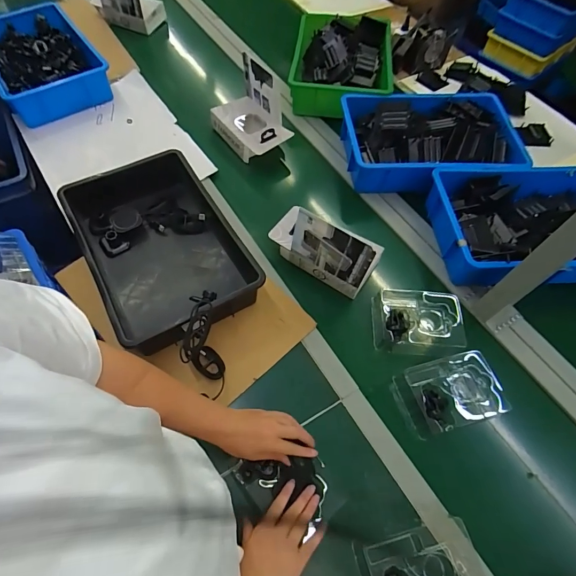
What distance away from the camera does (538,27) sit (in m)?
1.552

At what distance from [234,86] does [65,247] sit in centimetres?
82.2

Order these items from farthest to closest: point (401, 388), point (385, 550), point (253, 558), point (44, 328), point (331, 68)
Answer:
point (331, 68) → point (401, 388) → point (385, 550) → point (253, 558) → point (44, 328)

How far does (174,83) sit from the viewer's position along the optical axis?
1434 millimetres

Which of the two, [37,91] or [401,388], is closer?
[401,388]

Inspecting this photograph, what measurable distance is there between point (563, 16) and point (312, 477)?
1.941 metres

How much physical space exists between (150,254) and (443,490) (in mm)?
729

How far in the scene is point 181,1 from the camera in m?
1.375

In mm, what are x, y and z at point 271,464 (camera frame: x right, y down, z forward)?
(-27, 278, 538)

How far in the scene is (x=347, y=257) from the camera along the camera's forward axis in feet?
2.176

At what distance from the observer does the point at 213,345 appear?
0.657 m

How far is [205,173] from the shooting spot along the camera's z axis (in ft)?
2.956

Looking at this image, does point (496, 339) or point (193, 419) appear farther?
point (496, 339)

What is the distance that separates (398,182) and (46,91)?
3.081 ft

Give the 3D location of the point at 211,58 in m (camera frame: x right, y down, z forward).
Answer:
(-0.293, -0.863, 1.378)

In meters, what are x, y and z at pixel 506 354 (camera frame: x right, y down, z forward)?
(0.444, 0.138, 0.734)

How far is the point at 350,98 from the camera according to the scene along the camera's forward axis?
0.953 m

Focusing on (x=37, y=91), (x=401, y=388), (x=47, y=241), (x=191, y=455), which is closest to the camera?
(x=191, y=455)

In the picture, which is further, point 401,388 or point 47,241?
point 47,241

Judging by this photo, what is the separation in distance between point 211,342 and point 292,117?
0.723 meters

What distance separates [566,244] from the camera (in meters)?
0.569

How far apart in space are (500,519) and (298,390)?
0.372 m

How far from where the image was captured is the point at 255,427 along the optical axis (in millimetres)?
503
